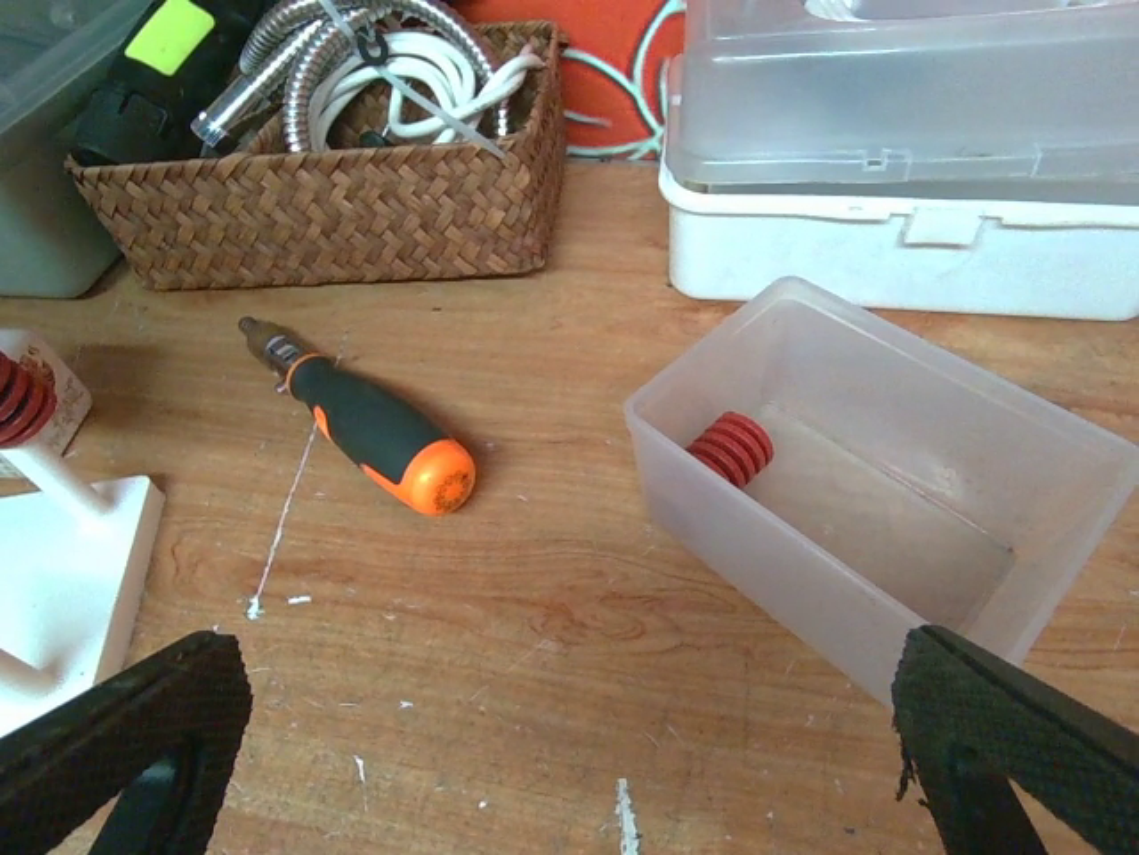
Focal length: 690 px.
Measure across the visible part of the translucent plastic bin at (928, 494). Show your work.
Real size ≈ 14.3 cm
Edges: (677, 359), (1055, 604)
Apparent size = √((1055 − 677)² + (604 − 359)²) = 450 px
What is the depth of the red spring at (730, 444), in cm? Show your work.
Real size ≈ 2.7 cm
Edges: (712, 426), (757, 471)
Apparent size = √((757 − 712)² + (471 − 426)²) = 64 px
Distance = focal length × real size ÷ apparent size = 690 × 2.7 ÷ 64 = 29.1 cm
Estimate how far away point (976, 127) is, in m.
0.301
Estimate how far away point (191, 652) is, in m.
0.083
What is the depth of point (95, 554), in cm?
29.6
